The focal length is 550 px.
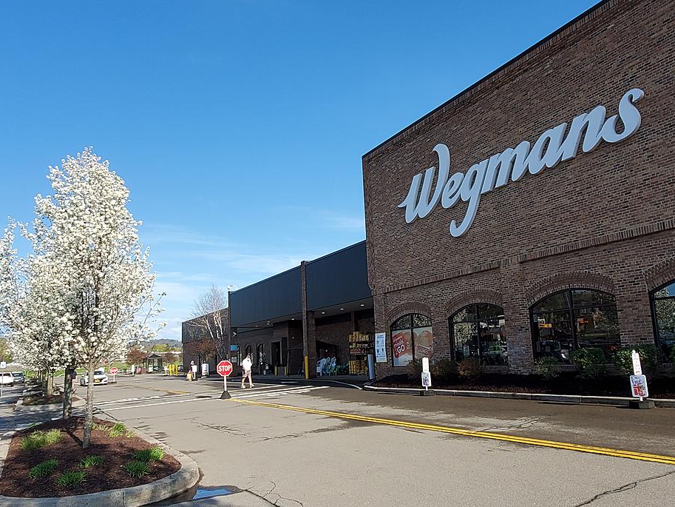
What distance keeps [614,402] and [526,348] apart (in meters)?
4.91

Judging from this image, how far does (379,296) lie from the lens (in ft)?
84.3

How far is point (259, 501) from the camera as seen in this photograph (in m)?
6.68

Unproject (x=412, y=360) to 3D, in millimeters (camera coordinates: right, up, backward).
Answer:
(3196, -4513, -23313)

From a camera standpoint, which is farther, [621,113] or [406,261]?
[406,261]

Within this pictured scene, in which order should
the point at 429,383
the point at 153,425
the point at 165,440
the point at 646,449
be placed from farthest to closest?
the point at 429,383, the point at 153,425, the point at 165,440, the point at 646,449

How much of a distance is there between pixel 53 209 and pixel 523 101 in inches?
603

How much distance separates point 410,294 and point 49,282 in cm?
1645

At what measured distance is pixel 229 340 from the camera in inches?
1933

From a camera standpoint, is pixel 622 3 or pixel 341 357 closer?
pixel 622 3

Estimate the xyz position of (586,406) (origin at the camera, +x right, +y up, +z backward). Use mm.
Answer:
(6081, -3736, -13486)

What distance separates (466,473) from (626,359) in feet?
28.5

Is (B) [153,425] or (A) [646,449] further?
(B) [153,425]

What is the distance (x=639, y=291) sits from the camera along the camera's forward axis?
15032mm

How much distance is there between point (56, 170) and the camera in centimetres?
1021

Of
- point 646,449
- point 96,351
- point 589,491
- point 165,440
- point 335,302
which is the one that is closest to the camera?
point 589,491

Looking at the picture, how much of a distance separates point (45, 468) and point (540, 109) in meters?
17.0

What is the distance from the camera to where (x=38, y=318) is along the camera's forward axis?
1058 cm

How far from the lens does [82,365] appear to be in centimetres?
1019

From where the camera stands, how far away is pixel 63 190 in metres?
10.1

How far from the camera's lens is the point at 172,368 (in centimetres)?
6261

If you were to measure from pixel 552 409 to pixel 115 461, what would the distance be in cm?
979

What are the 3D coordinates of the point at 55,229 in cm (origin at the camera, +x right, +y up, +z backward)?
(-515, 43, -994)
